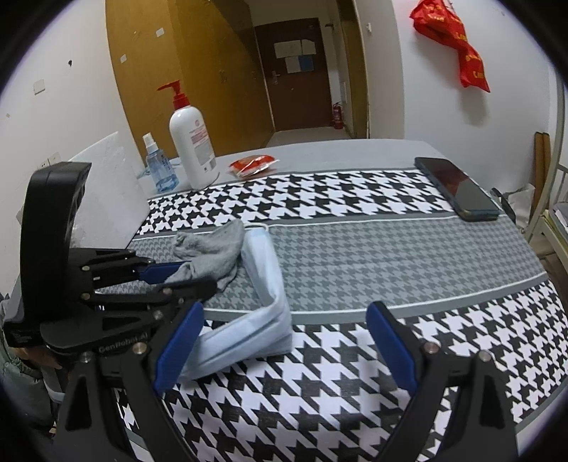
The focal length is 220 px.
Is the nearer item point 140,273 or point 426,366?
point 426,366

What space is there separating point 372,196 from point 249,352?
22.4cm

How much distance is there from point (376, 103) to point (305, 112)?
2.203 m

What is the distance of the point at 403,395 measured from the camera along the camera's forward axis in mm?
94

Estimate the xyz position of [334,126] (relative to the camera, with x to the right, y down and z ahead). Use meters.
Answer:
(0.820, -1.888, 3.138)

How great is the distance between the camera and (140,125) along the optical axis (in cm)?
117.9

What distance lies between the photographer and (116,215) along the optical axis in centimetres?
24.7

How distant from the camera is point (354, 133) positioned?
2.427 m

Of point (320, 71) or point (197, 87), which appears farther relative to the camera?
point (320, 71)

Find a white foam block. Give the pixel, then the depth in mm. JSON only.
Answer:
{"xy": [103, 185], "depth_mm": 218}

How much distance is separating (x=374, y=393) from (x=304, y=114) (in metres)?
3.869

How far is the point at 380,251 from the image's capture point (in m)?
0.184

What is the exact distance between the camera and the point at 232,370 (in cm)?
12.7

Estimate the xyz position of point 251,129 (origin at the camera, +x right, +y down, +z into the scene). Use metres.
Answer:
(-0.383, -1.320, 2.302)

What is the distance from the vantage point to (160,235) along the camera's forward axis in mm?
269

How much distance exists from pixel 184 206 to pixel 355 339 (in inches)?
12.04

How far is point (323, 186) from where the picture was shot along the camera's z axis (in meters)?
0.285

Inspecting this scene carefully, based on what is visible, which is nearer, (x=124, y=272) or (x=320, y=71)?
(x=124, y=272)
